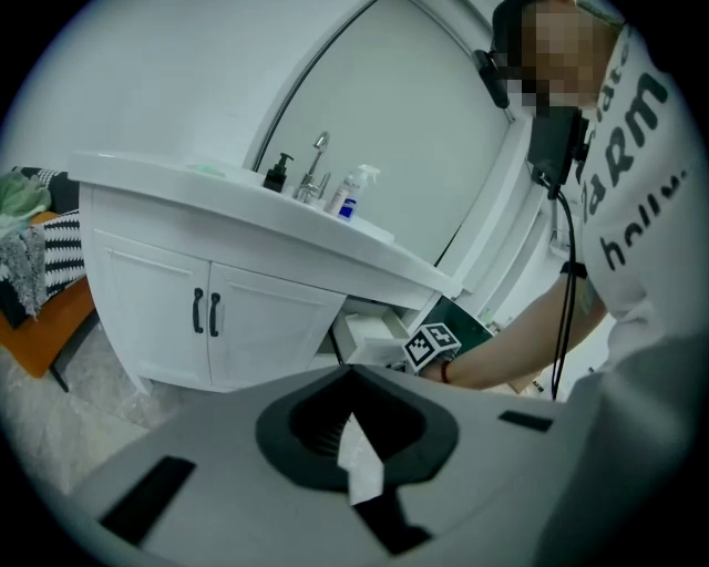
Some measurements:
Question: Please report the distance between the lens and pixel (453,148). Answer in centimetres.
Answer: That's 91.8 centimetres.

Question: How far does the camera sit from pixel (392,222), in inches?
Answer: About 43.4 inches from the camera.

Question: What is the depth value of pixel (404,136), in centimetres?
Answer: About 79.4 centimetres.

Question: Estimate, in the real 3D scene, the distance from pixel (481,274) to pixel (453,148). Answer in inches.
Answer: I get 61.1 inches.

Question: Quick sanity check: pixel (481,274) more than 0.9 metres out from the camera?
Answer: Yes.

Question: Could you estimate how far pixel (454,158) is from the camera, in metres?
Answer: 0.964 metres from the camera.

